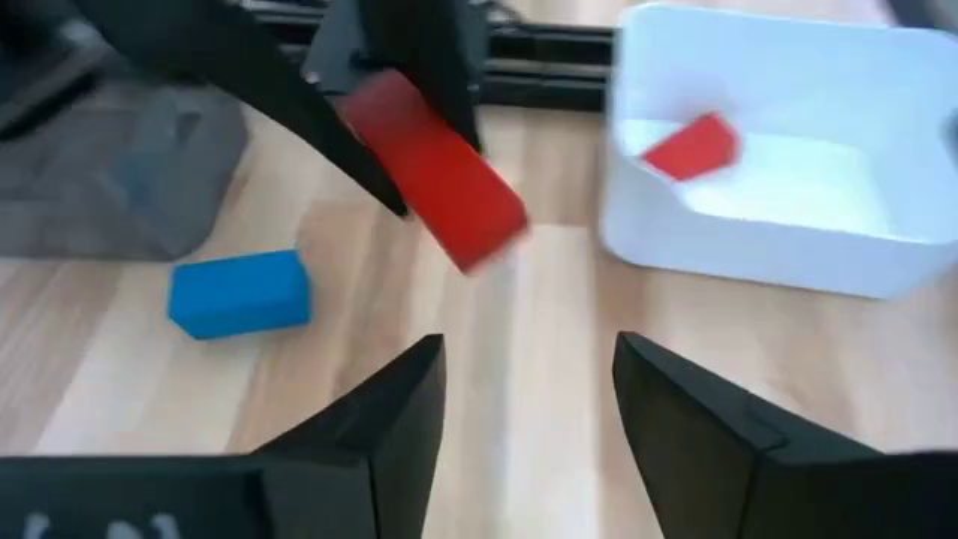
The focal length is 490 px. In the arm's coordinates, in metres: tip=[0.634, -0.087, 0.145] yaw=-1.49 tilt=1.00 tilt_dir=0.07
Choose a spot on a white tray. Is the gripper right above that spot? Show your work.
White tray: at (779, 165)
Spot straight below the gripper: (501, 493)
Error right in the image: about 0.189 m
Error up in the image: about 0.203 m
Image right, in the arm's axes = (cos(yaw), sin(yaw)) = (cos(-1.49), sin(-1.49)) = (0.081, -0.997)
Image up, in the arm's axes = (-sin(yaw), cos(yaw)) = (0.997, 0.081)
Move = error right * image right + error up * image up = 0.189 * (0.081, -0.997) + 0.203 * (0.997, 0.081) = (0.218, -0.172) m
New position = tip + move = (0.634, -0.087) + (0.218, -0.172) = (0.852, -0.259) m
Length of the move = sqrt(0.218^2 + (-0.172)^2) = 0.278 m
Lined up (within 0.02 m)? 0.278 >= 0.02, so no
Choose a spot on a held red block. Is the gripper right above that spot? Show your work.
Held red block: at (434, 169)
Spot straight below the gripper: (501, 493)
Error right in the image: about -0.027 m
Error up in the image: about 0.062 m
Image right, in the arm's axes = (cos(yaw), sin(yaw)) = (cos(-1.49), sin(-1.49)) = (0.081, -0.997)
Image up, in the arm's axes = (-sin(yaw), cos(yaw)) = (0.997, 0.081)
Move = error right * image right + error up * image up = -0.027 * (0.081, -0.997) + 0.062 * (0.997, 0.081) = (0.060, 0.032) m
New position = tip + move = (0.634, -0.087) + (0.060, 0.032) = (0.694, -0.055) m
Length of the move = sqrt(0.060^2 + 0.032^2) = 0.068 m
Lined up (within 0.02 m)? 0.068 >= 0.02, so no
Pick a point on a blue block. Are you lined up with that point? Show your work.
Blue block: at (240, 292)
Spot straight below the gripper: (501, 493)
Error right in the image: about -0.129 m
Error up in the image: about 0.082 m
Image right, in the arm's axes = (cos(yaw), sin(yaw)) = (cos(-1.49), sin(-1.49)) = (0.081, -0.997)
Image up, in the arm's axes = (-sin(yaw), cos(yaw)) = (0.997, 0.081)
Move = error right * image right + error up * image up = -0.129 * (0.081, -0.997) + 0.082 * (0.997, 0.081) = (0.071, 0.135) m
New position = tip + move = (0.634, -0.087) + (0.071, 0.135) = (0.705, 0.048) m
Length of the move = sqrt(0.071^2 + 0.135^2) = 0.153 m
Lined up (within 0.02 m)? 0.153 >= 0.02, so no
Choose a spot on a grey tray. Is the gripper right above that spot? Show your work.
Grey tray: at (121, 165)
Spot straight below the gripper: (501, 493)
Error right in the image: about -0.176 m
Error up in the image: about 0.119 m
Image right, in the arm's axes = (cos(yaw), sin(yaw)) = (cos(-1.49), sin(-1.49)) = (0.081, -0.997)
Image up, in the arm's axes = (-sin(yaw), cos(yaw)) = (0.997, 0.081)
Move = error right * image right + error up * image up = -0.176 * (0.081, -0.997) + 0.119 * (0.997, 0.081) = (0.104, 0.185) m
New position = tip + move = (0.634, -0.087) + (0.104, 0.185) = (0.738, 0.098) m
Length of the move = sqrt(0.104^2 + 0.185^2) = 0.212 m
Lined up (within 0.02 m)? 0.212 >= 0.02, so no
